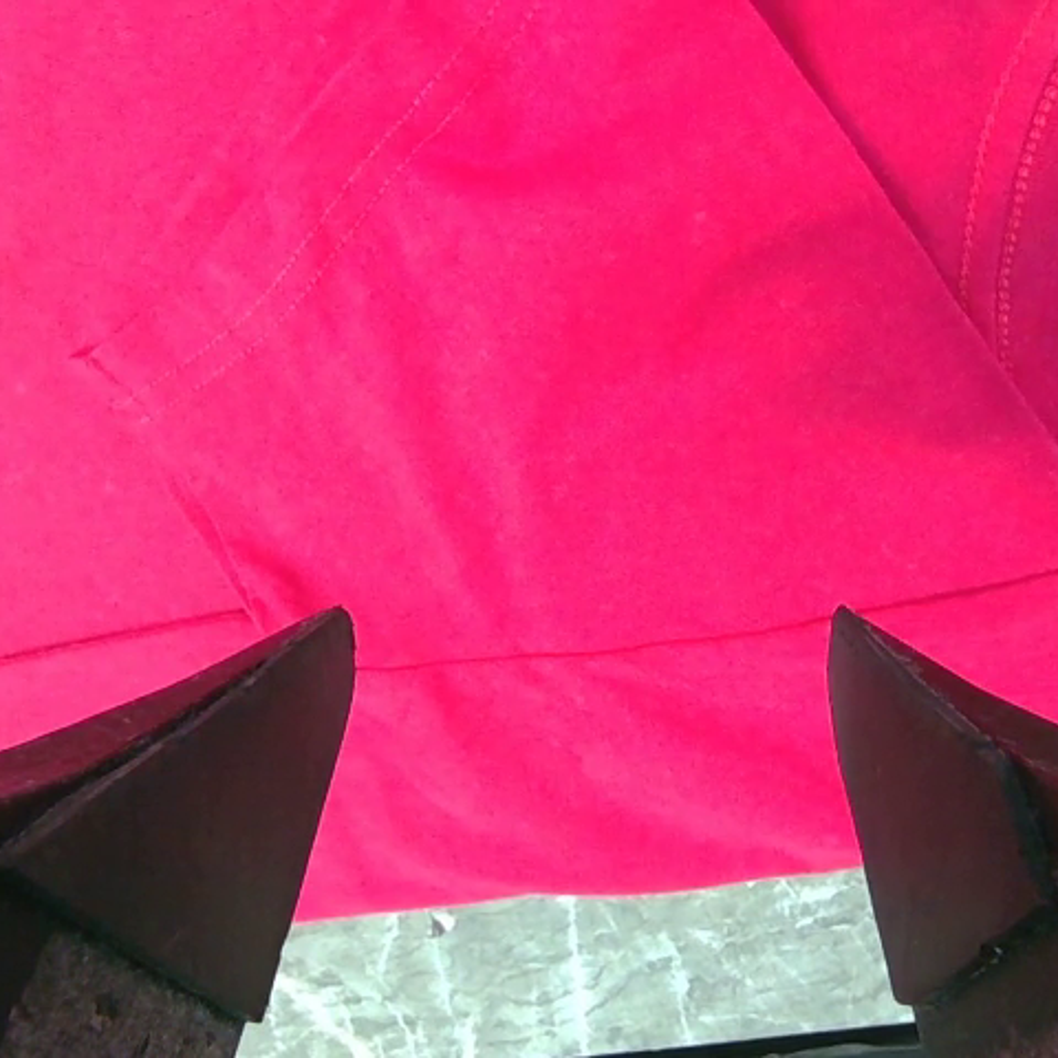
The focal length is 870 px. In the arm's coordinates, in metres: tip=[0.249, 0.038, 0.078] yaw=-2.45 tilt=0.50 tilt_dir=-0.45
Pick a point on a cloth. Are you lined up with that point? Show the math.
Cloth: pixel (583, 342)
Going straight down, the gripper lands at: (658, 491)
Offset right in the picture ≈ -0.018 m
Offset up in the picture ≈ 0.035 m
Picture right, in the arm's axes = (cos(yaw), sin(yaw)) = (cos(-2.45), sin(-2.45)) = (-0.770, -0.638)
Picture up, in the arm's axes = (-sin(yaw), cos(yaw)) = (0.638, -0.770)
Move = offset right × picture right + offset up × picture up = -0.018 × (-0.770, -0.638) + 0.035 × (0.638, -0.770) = (0.036, -0.015) m
New position = tip + move = (0.249, 0.038) + (0.036, -0.015) = (0.285, 0.023) m
Length of the move = √(0.036² + (-0.015)²) = 0.039 m
Lined up (within 0.02 m)? 0.039 ≥ 0.02, so no
